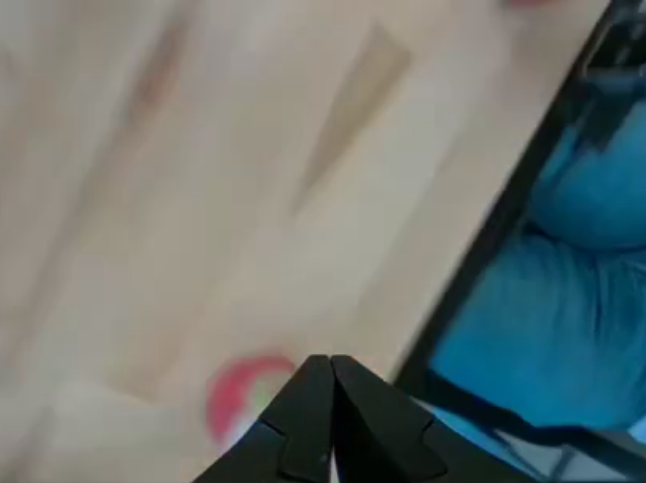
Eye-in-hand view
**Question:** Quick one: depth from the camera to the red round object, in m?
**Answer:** It's 0.308 m away.

